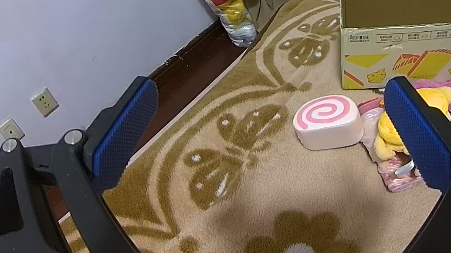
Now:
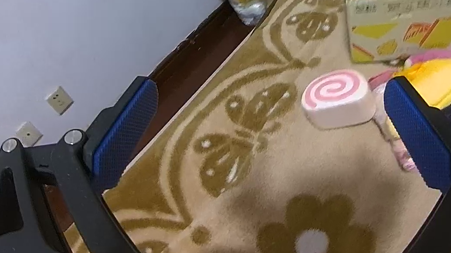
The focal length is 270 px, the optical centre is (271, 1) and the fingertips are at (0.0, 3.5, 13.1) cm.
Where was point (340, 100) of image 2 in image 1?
[330, 123]
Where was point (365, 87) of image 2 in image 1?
[355, 112]
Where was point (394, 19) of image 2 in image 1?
[385, 49]
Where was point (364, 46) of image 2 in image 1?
[355, 73]
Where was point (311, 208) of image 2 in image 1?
[299, 224]
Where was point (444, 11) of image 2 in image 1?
[433, 44]
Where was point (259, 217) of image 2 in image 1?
[247, 230]
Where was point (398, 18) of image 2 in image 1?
[390, 48]
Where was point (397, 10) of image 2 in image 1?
[388, 40]
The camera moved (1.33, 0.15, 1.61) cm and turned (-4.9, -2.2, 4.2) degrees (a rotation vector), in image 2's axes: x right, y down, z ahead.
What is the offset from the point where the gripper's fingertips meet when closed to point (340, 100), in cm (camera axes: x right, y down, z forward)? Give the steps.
Match in image 1: (330, 123)
Lens distortion: too large to triangulate
Depth ≈ 27.1 cm
Right of the camera ≈ 7.4 cm
Down from the camera ≈ 10.8 cm
From the fingertips = (right, down, depth) − fingertips = (7.4, 10.8, 27.1) − (0.0, 3.5, 13.1) = (7.4, 7.3, 14.0) cm
Would closing now pinch that exact spot? no
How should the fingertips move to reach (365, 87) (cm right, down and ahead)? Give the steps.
Match in image 1: (355, 112)
Lens distortion: too large to triangulate
Depth ≈ 27.1 cm
Right of the camera ≈ 10.2 cm
Down from the camera ≈ 9.4 cm
From the fingertips = (right, down, depth) − fingertips = (10.2, 9.4, 27.1) − (0.0, 3.5, 13.1) = (10.2, 5.9, 14.0) cm
Would closing now pinch that exact spot? no
